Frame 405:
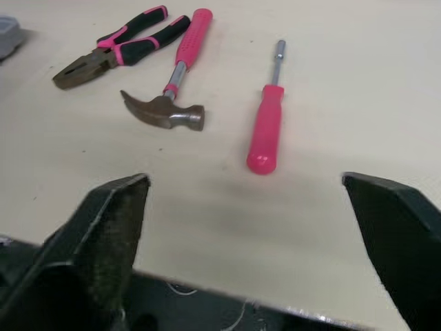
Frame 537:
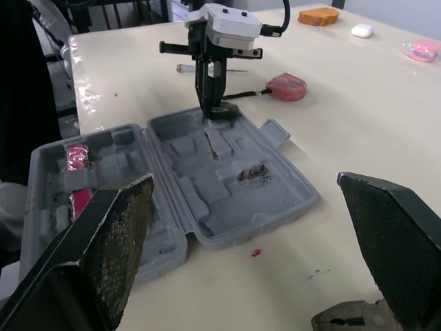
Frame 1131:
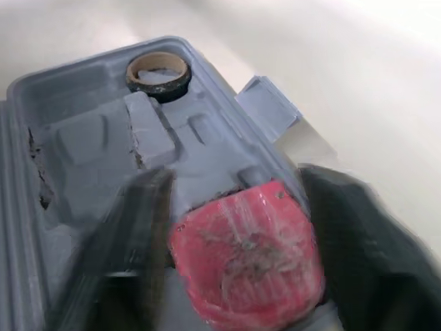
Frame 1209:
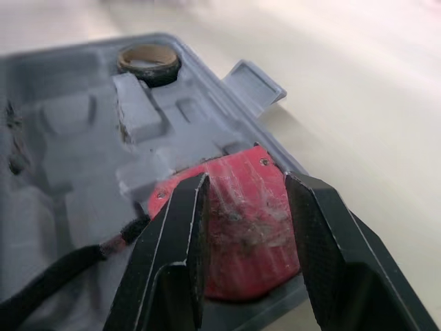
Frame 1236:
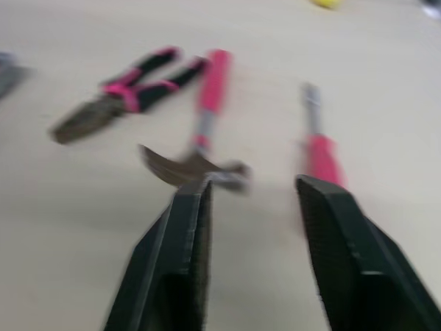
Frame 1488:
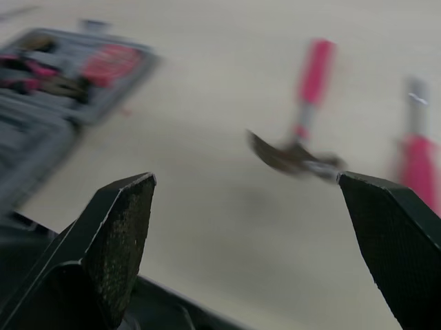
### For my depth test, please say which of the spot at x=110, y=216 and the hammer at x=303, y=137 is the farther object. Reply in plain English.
When the spot at x=110, y=216 and the hammer at x=303, y=137 are compared by camera distance, the farther is the hammer at x=303, y=137.

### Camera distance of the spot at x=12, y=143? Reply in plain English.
The image puts the spot at x=12, y=143 at a depth of 24.2cm.

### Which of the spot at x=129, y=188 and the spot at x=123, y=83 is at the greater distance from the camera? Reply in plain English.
Comparing how far the spot at x=129, y=188 and the spot at x=123, y=83 are from the camera, the farther is the spot at x=123, y=83.

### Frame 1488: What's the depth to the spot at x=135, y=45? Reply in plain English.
The range from the camera to the spot at x=135, y=45 is 31.3cm.

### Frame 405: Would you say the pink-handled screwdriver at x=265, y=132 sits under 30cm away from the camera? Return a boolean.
True

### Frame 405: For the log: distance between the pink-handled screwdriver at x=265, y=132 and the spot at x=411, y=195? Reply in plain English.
The estimated distance from the spot at x=411, y=195 to the pink-handled screwdriver at x=265, y=132 is 13.5cm.

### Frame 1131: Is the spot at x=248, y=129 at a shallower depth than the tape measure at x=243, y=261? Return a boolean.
False

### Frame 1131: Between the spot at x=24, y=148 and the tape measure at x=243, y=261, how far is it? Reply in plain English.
The tape measure at x=243, y=261 and the spot at x=24, y=148 sit about 13.0cm from each other.

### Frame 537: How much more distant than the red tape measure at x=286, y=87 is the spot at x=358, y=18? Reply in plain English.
The depth of the spot at x=358, y=18 exceeds that of the red tape measure at x=286, y=87 by 30.9cm.

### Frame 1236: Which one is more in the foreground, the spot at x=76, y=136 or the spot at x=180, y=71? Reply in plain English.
Comparing how far the spot at x=76, y=136 and the spot at x=180, y=71 are from the camera, the nearer is the spot at x=76, y=136.

